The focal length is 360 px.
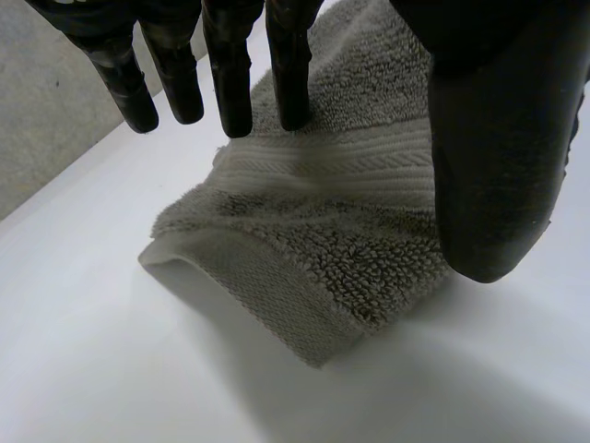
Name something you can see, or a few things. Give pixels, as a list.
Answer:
- towel (350,239)

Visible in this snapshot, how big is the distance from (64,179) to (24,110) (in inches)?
4.77

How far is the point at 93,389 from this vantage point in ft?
0.671

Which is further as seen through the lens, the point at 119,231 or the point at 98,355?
the point at 119,231

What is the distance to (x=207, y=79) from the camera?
0.543 meters

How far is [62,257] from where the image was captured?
0.344m

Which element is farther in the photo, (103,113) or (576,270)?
(103,113)

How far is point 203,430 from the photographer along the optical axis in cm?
15.7

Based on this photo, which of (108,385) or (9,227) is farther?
(9,227)

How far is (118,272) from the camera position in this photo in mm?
276

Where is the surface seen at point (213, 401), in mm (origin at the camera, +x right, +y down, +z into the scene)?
(-38, 81, 165)

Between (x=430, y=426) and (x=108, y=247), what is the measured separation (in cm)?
28.5

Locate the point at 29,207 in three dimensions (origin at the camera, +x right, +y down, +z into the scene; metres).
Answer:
(-0.394, -0.026, 0.529)

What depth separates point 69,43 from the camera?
553 mm

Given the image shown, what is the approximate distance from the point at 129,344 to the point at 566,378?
0.215 metres

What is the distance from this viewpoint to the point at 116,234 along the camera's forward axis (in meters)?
0.322

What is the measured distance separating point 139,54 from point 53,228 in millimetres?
358

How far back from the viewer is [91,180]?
469 millimetres
